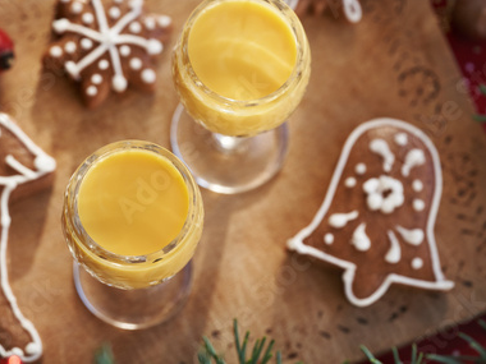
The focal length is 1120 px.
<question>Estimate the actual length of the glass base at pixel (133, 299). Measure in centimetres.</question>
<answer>4.4cm.</answer>
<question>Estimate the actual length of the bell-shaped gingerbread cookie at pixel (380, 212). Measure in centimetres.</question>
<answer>7.9cm.</answer>
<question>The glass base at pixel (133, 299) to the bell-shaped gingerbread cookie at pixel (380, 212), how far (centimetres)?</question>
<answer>11.1cm.</answer>
